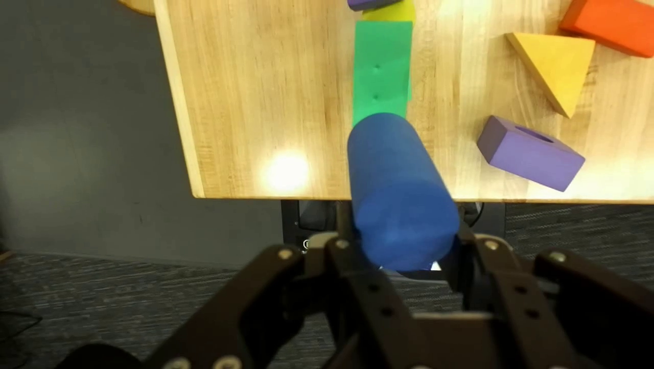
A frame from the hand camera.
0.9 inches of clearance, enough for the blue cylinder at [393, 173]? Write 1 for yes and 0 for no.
0
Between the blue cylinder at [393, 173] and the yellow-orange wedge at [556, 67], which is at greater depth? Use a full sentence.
Between the blue cylinder at [393, 173] and the yellow-orange wedge at [556, 67], the greater distance from the camera belongs to the yellow-orange wedge.
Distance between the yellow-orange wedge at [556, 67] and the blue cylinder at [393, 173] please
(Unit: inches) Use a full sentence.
Taking depth into account, the yellow-orange wedge at [556, 67] and the blue cylinder at [393, 173] are 12 inches apart.
